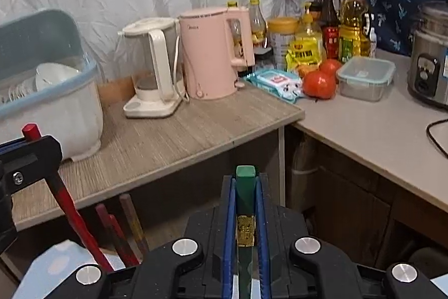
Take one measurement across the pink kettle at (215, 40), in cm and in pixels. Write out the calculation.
Actual span: about 23.9 cm
Edge pixels: (212, 7), (222, 97)
Span in the image = sqrt((222 - 212)^2 + (97 - 7)^2) = 91 px
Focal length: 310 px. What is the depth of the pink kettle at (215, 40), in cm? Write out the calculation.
Distance from the camera = focal length * actual span / span in the image = 310 * 23.9 / 91 = 81.4 cm
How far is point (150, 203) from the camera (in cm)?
95.7
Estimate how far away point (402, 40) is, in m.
1.098
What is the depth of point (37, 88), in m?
0.615
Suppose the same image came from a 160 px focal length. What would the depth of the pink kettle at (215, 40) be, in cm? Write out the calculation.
Distance from the camera = focal length * actual span / span in the image = 160 * 23.9 / 91 = 42.0 cm
